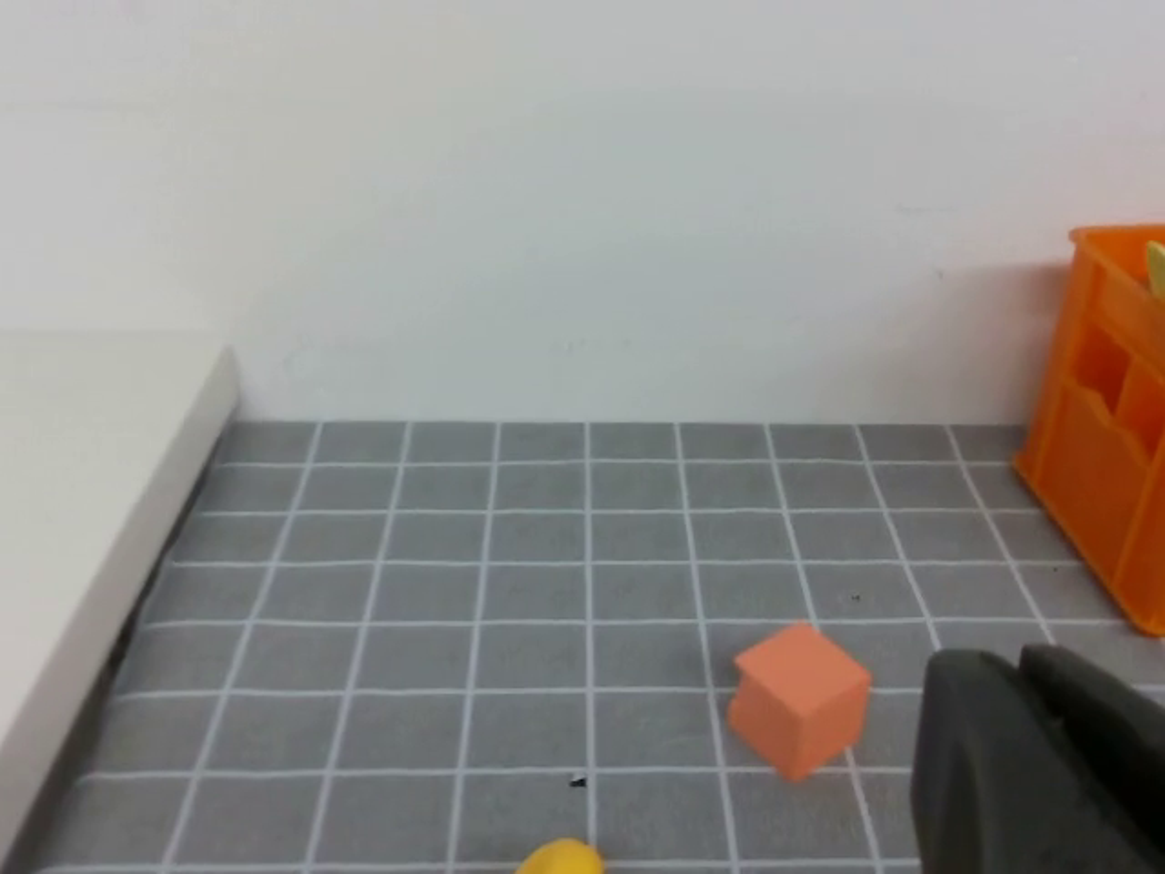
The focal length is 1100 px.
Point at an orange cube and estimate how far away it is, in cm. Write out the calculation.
Location: (798, 705)
Edges: (750, 649), (846, 745)
Size in the image = √((846 − 750)² + (745 − 649)²) = 136 px
True size ≈ 5.2 cm
Depth = focal length × true size ÷ size in the image = 1100 × 5.2 ÷ 136 = 42.1 cm
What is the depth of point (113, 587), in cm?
46.4
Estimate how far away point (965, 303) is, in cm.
58.0
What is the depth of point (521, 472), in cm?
58.2
